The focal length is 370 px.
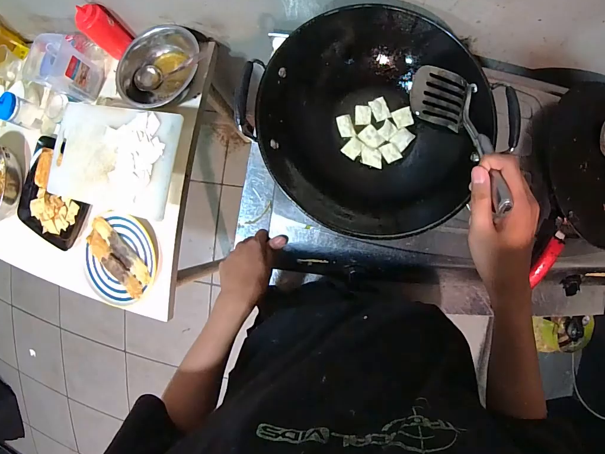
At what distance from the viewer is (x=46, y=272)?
27.30 inches

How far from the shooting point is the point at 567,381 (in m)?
1.18

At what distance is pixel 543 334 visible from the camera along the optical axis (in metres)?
1.02

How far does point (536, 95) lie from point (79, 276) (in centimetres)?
97.9

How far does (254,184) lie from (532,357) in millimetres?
532

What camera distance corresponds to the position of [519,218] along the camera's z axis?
0.28 meters

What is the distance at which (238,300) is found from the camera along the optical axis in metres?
0.46

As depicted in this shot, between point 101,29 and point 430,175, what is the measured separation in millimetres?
676

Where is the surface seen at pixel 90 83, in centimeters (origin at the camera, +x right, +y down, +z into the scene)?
(-49.3, -30.1, 68.5)

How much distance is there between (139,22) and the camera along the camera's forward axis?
0.62 meters

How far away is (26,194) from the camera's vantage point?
0.70m

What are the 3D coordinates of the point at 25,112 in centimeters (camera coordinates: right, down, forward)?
(-64.1, -22.4, 62.5)

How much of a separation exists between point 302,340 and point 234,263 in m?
0.15

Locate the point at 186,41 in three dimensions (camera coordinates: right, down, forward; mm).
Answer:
(-247, -368, 651)

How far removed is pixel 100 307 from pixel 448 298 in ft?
4.71

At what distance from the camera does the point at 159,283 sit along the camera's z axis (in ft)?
2.28

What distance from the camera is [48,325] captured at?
1447 mm

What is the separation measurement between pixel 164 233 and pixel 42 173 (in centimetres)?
36.0
